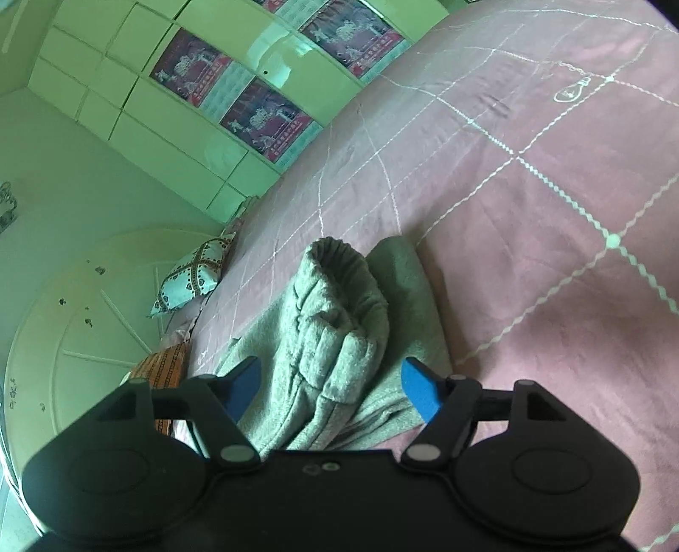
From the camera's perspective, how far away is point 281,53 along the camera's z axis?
143.7 cm

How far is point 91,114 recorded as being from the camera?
149.8 centimetres

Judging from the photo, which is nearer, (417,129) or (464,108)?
(464,108)

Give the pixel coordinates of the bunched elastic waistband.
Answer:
(335, 263)

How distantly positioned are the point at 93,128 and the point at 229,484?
8.428 ft

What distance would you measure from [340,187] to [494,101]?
1.109 feet

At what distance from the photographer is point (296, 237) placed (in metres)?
0.64

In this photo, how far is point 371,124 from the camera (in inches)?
26.97

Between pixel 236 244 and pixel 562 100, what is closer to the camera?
pixel 562 100

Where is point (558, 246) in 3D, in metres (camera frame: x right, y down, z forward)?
(0.148, -0.029, 0.169)

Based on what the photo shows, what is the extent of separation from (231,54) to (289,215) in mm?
1420

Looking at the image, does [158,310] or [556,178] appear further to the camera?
[158,310]

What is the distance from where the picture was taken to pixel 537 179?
8.24 inches

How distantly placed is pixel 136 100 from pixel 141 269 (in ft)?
3.85

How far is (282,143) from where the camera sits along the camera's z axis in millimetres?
1809

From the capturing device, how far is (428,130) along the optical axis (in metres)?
0.43

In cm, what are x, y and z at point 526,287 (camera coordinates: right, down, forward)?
(12.4, -0.1, 17.7)

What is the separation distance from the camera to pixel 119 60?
4.238ft
